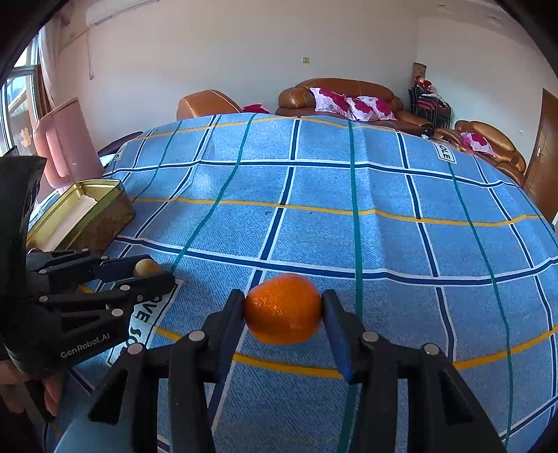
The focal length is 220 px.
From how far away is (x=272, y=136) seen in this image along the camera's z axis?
0.282m

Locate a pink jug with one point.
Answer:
[64,146]

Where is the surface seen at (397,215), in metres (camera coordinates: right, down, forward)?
(0.125, -0.026, 0.206)

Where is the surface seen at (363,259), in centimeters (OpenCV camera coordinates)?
(6.9, 1.6, 17.1)

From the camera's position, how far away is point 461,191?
0.689 ft

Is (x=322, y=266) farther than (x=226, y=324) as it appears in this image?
Yes

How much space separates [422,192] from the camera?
0.712ft

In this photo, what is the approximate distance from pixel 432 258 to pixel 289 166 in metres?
0.203

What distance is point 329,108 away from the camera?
189.8cm

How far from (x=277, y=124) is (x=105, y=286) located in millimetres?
301

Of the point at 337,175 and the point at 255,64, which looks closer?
the point at 337,175

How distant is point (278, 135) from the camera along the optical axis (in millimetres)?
280

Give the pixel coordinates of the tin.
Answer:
(84, 213)

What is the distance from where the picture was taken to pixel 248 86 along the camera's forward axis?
6.530ft

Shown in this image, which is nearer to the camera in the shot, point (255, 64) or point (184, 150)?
point (184, 150)

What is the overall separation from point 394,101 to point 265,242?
356.1 cm

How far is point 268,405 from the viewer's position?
0.318 ft

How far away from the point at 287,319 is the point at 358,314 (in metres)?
0.064

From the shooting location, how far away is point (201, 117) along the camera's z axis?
332mm
